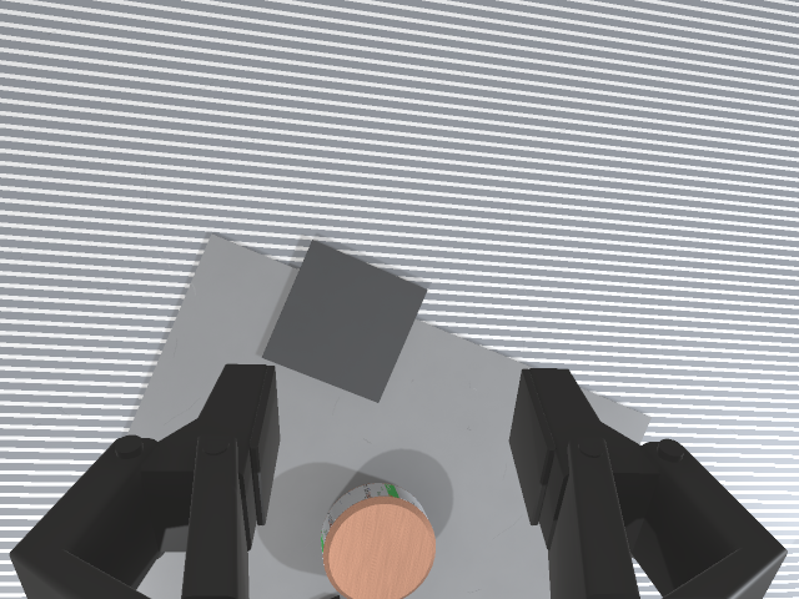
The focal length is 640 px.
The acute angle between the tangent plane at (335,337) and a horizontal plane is 0 deg.
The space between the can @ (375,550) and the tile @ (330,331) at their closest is 6.3 centimetres.
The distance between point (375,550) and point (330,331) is 16.5 centimetres.
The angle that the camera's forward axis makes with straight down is 12 deg.
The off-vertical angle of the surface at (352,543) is 90 deg.
